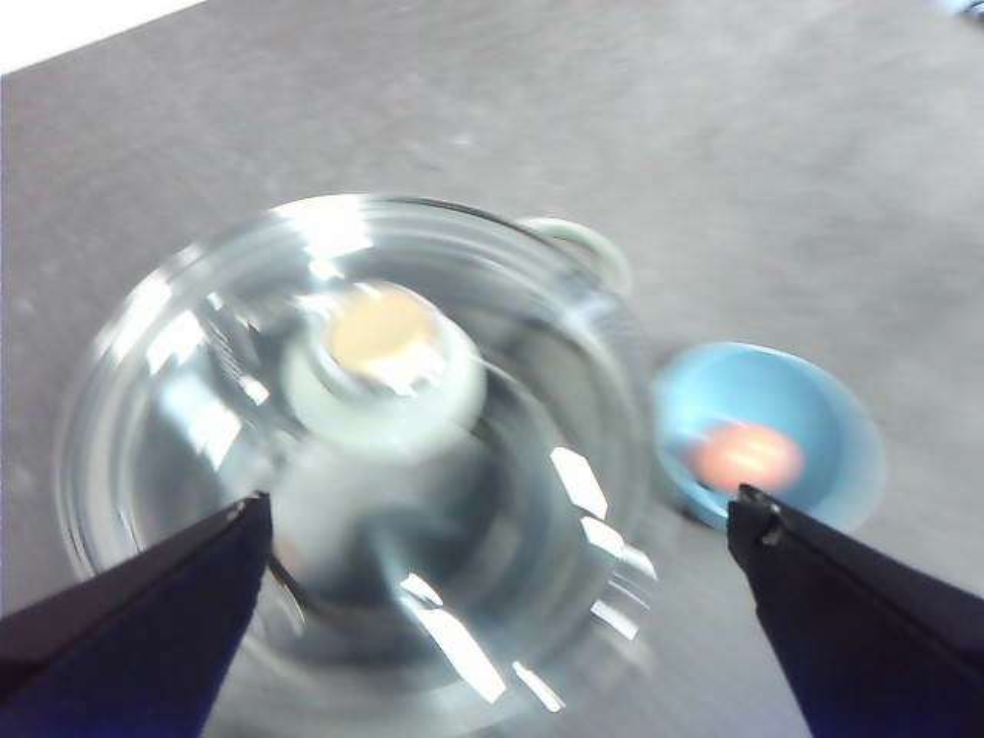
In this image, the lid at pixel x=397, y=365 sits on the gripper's left.
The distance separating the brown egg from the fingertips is 30.5 cm.
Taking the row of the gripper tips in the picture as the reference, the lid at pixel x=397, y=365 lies above it.
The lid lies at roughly 23.9 cm from the camera.
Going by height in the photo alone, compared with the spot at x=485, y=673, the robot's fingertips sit higher.
